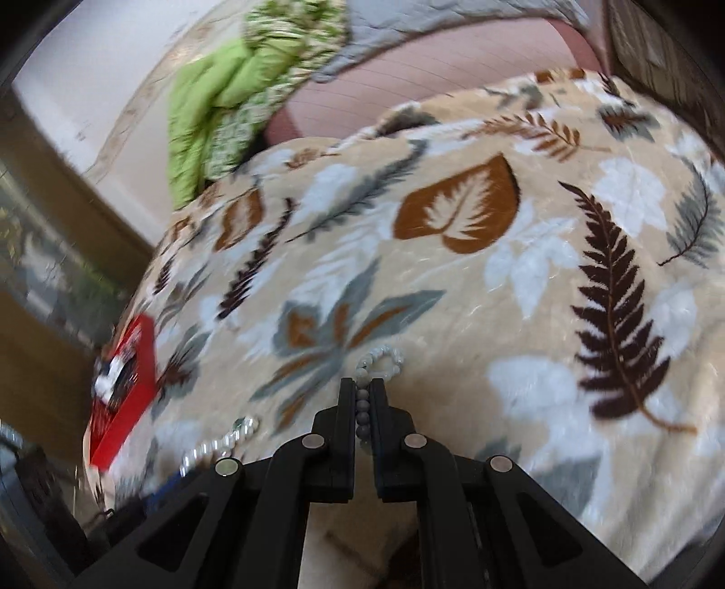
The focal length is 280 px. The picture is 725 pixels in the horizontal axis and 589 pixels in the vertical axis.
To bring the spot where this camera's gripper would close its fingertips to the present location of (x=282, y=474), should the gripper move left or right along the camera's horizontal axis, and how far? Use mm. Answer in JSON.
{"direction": "left", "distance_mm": 21}

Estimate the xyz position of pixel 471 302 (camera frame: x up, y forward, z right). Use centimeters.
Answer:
(0.8, 17.8, 7.8)

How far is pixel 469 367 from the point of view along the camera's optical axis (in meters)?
0.149

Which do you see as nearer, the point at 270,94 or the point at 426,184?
the point at 426,184

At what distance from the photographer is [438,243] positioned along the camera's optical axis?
22.2 cm

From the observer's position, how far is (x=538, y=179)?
0.210m

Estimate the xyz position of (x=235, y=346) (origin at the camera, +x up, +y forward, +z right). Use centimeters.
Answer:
(-3.6, 27.8, -13.0)

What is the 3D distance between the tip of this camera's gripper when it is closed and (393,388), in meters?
0.038

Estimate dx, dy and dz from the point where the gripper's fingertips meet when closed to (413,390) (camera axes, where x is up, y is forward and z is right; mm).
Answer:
(-8, 25, 31)

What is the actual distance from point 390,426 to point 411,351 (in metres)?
0.086

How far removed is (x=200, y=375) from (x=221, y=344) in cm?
4.6

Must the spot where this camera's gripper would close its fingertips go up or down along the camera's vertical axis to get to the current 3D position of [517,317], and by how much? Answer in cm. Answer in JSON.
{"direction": "up", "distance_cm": 3.4}

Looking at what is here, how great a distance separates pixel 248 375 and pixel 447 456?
21.5 cm

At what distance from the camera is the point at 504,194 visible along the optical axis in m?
0.224

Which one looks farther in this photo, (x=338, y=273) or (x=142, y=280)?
(x=142, y=280)

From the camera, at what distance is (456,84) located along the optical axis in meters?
0.362

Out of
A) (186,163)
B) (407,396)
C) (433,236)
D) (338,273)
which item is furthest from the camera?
(186,163)

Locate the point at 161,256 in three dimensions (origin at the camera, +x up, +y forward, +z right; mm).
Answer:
(163, 637, -556)

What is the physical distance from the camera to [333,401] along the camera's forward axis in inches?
6.70

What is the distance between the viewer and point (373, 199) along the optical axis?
0.306m

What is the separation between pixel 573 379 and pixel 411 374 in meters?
0.096

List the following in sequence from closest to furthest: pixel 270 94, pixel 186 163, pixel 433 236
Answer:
pixel 433 236
pixel 270 94
pixel 186 163

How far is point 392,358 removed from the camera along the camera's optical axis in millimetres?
173

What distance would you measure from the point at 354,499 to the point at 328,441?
2.97 inches

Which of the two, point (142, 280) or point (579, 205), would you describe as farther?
point (142, 280)

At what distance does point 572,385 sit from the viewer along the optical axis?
111mm

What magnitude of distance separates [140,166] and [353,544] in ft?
4.333
